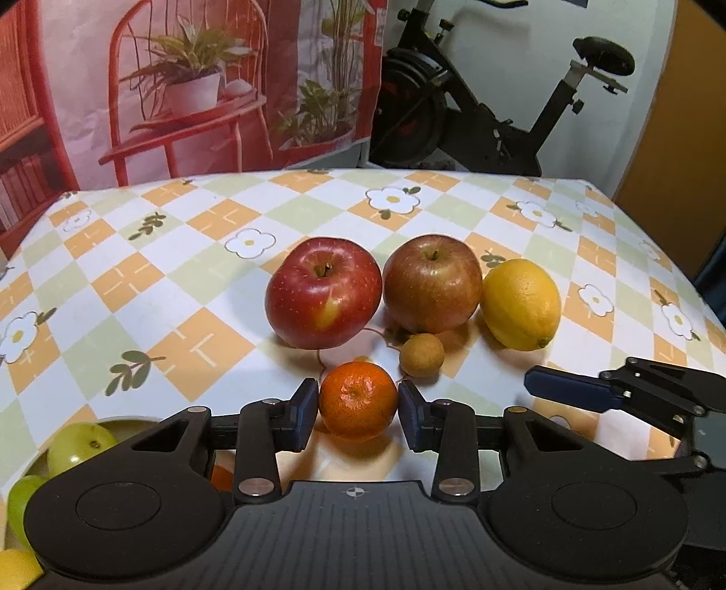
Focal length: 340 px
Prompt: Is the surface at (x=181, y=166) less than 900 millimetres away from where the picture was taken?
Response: Yes

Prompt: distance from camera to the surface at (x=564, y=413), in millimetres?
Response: Roughly 187 millimetres.

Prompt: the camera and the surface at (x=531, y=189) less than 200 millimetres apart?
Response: No

